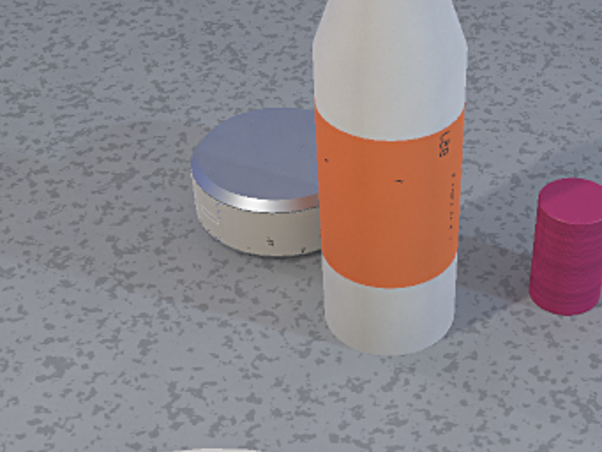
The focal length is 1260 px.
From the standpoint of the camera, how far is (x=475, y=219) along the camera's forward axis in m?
0.63

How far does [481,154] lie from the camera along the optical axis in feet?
2.21

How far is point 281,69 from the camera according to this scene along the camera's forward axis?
74.7 centimetres

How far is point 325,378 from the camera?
21.63 inches
